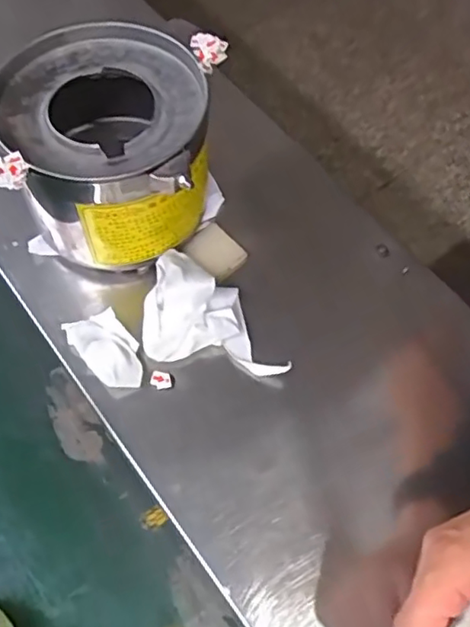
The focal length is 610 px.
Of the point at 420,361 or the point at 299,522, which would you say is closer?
the point at 299,522

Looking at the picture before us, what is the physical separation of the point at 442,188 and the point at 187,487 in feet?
3.898

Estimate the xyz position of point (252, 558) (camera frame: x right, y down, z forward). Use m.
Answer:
(0.010, 0.148, 0.374)

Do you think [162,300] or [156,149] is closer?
[156,149]

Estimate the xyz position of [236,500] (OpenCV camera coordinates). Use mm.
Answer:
(1, 119, 392)

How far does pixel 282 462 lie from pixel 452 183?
1164 mm

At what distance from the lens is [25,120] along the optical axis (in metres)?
0.398

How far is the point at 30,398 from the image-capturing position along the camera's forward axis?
44.2 centimetres

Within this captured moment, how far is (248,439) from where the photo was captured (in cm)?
41.4

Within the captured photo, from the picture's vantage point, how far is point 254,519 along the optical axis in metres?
0.386

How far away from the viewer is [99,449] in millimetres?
426

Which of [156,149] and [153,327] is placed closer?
[156,149]

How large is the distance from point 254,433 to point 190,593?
0.107 metres

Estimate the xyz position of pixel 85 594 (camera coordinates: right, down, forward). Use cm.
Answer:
(-9.5, 17.8, 38.9)

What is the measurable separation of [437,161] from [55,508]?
1290 millimetres

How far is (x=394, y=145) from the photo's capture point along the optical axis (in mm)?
1469

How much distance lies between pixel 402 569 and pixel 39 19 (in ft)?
2.088

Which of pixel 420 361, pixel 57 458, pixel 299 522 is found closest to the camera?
pixel 299 522

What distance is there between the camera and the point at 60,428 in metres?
0.431

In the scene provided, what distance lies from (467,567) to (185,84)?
0.336m

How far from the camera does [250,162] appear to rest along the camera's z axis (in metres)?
0.540

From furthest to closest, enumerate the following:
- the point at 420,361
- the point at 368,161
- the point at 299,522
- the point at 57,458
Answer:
1. the point at 368,161
2. the point at 420,361
3. the point at 57,458
4. the point at 299,522

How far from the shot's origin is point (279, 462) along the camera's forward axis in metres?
0.407
